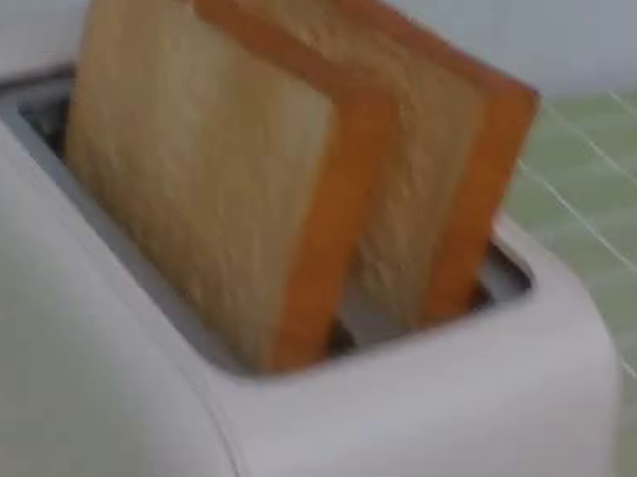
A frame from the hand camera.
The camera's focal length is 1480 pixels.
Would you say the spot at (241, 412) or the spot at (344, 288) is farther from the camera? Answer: the spot at (344, 288)
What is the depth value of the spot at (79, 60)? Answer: about 0.417 m
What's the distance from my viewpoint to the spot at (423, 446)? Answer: about 0.337 m
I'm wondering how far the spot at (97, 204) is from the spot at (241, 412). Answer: about 0.115 m
